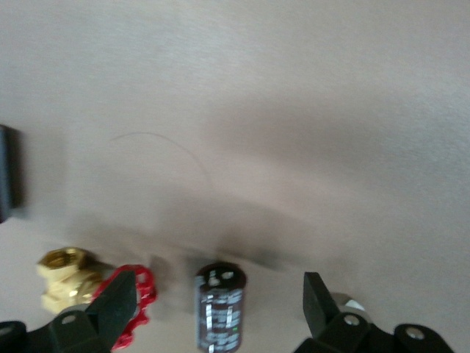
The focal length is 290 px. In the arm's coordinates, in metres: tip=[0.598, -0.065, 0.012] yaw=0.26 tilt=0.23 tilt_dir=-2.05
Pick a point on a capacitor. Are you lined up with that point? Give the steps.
Capacitor: at (219, 311)
Where the gripper would land: (219, 287)
Gap right in the picture ~ 0.003 m
Gap up in the picture ~ -0.006 m
Picture right, in the arm's axes = (cos(yaw), sin(yaw)) = (cos(0.26), sin(0.26)) = (0.966, 0.257)
Picture up, in the arm's axes = (-sin(yaw), cos(yaw)) = (-0.257, 0.966)
Move = gap right * picture right + gap up * picture up = 0.003 * (0.966, 0.257) + (-0.006) * (-0.257, 0.966) = (0.004, -0.005) m
Goal = tip + move = (0.598, -0.065) + (0.004, -0.005) = (0.602, -0.070) m
Distance to move = sqrt(0.004**2 + (-0.005)**2) = 0.006 m
Lined up (within 0.02 m)? 0.006 < 0.02, so yes
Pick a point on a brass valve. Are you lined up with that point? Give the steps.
Brass valve: at (67, 282)
Where the gripper would land: (219, 287)
Gap right in the picture ~ -0.094 m
Gap up in the picture ~ -0.001 m
Picture right, in the arm's axes = (cos(yaw), sin(yaw)) = (cos(0.26), sin(0.26)) = (0.966, 0.257)
Picture up, in the arm's axes = (-sin(yaw), cos(yaw)) = (-0.257, 0.966)
Move = gap right * picture right + gap up * picture up = -0.094 * (0.966, 0.257) + (-0.001) * (-0.257, 0.966) = (-0.091, -0.025) m
Goal = tip + move = (0.598, -0.065) + (-0.091, -0.025) = (0.507, -0.090) m
Distance to move = sqrt((-0.091)**2 + (-0.025)**2) = 0.094 m
Lined up (within 0.02 m)? 0.094 >= 0.02, so no
